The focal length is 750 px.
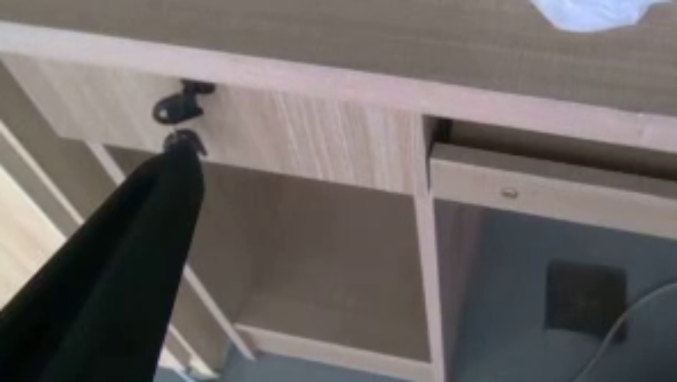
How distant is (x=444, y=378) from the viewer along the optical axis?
876mm

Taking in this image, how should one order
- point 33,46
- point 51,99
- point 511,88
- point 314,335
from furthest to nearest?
point 314,335
point 51,99
point 33,46
point 511,88

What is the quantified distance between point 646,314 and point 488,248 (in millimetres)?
233

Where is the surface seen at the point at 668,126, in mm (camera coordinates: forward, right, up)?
(357, 164, 32)

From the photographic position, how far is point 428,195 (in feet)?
1.66

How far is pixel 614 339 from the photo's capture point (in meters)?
0.96

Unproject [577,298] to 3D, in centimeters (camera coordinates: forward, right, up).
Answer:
(99.4, 32.6, -14.7)

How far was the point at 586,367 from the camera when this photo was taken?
0.95m

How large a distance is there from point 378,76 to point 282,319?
0.59 metres

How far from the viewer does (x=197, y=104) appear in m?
0.46

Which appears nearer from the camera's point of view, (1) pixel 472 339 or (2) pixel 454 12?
(2) pixel 454 12

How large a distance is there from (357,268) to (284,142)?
0.47m

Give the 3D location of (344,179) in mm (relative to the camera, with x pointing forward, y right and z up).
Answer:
(514, 4, 8)

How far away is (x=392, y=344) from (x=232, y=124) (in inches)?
18.84

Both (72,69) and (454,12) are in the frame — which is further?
(72,69)

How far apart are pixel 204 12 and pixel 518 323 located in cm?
70.3

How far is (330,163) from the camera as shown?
0.50 m

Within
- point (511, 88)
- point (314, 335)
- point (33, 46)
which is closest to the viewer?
point (511, 88)

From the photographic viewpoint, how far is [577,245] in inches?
40.80

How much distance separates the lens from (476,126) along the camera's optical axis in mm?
458

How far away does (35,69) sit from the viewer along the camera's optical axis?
50.0 cm

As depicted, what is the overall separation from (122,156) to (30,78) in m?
0.13
